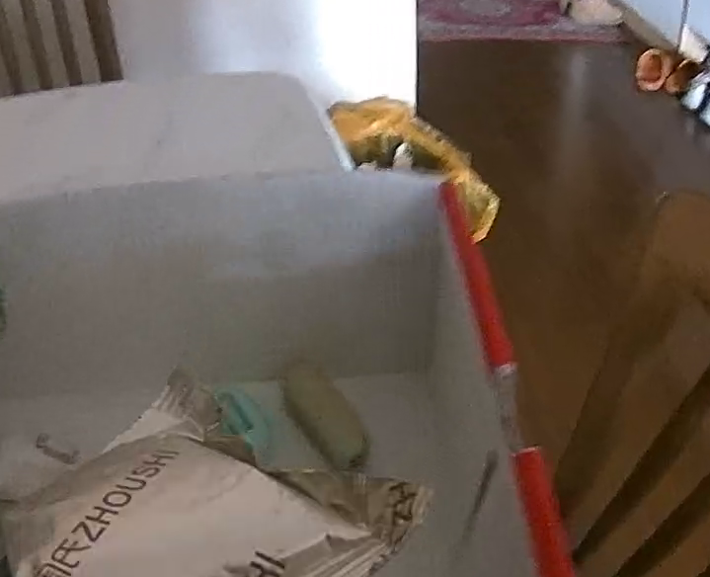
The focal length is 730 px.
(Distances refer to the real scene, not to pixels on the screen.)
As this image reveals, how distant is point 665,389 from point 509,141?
879mm

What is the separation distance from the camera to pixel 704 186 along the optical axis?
6.062 feet

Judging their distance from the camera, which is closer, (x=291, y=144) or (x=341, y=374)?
(x=341, y=374)

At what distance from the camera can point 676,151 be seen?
196.7cm

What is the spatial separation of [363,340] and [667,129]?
204.4 centimetres

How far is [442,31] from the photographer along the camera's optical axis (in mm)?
2411

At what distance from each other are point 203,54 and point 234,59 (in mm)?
56

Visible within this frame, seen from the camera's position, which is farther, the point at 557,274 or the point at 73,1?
the point at 557,274

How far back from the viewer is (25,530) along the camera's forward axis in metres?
0.10

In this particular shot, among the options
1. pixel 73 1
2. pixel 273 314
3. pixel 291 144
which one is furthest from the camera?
pixel 73 1

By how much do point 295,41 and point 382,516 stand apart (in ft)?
4.17

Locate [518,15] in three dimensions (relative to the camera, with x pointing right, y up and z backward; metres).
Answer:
(0.645, 1.004, -2.557)

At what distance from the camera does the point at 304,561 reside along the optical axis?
0.11 m

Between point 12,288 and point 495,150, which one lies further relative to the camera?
point 495,150

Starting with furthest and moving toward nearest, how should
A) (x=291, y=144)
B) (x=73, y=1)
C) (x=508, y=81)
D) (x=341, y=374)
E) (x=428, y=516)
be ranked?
1. (x=508, y=81)
2. (x=73, y=1)
3. (x=291, y=144)
4. (x=341, y=374)
5. (x=428, y=516)

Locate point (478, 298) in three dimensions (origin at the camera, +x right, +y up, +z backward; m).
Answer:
(0.039, -0.002, -0.229)

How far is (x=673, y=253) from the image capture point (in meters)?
0.46

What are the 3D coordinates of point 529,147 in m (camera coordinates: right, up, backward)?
(0.480, 0.380, -1.925)

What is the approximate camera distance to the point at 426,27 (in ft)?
7.96

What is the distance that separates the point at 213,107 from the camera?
0.53 m

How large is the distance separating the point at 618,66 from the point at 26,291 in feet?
8.04

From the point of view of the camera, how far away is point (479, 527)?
0.773ft

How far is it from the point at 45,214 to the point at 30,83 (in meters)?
1.04
